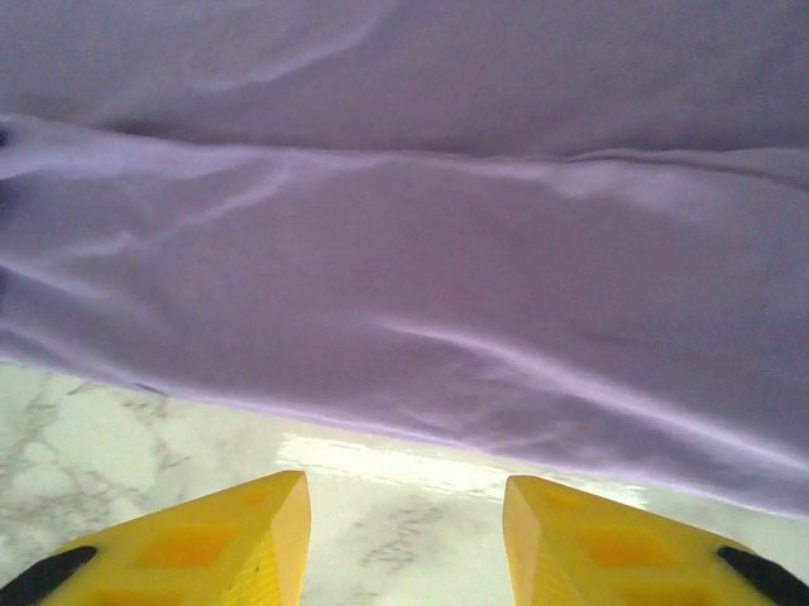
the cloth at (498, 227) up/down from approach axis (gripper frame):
Up by 1in
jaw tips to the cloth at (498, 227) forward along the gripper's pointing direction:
3in
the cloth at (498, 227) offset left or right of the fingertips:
Right by 1in
